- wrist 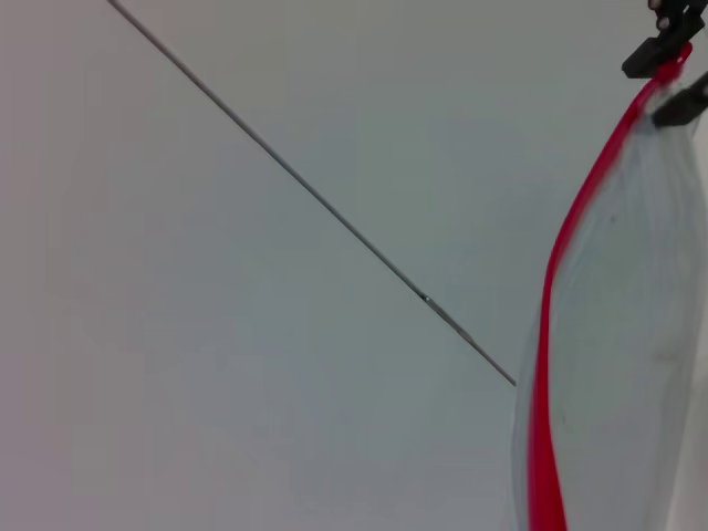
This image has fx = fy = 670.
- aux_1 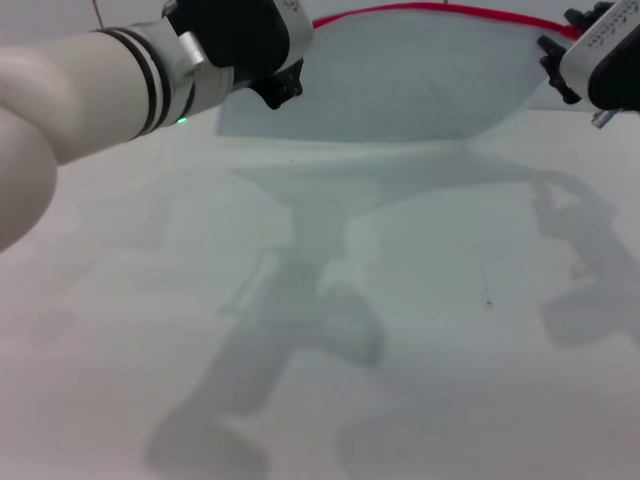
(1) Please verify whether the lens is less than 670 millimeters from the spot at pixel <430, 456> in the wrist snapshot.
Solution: Yes.
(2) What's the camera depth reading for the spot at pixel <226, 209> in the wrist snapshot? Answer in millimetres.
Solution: It's 353 millimeters away.
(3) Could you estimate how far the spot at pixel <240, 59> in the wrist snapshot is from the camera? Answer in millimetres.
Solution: That's 357 millimeters.
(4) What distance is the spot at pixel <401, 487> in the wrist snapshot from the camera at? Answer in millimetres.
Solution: Depth: 410 millimeters.
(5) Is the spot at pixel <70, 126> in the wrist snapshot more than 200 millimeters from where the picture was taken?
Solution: Yes.
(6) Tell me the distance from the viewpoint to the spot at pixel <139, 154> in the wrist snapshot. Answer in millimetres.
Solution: Roughly 330 millimeters.
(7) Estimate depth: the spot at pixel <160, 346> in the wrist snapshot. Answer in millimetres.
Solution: The depth is 335 millimeters.
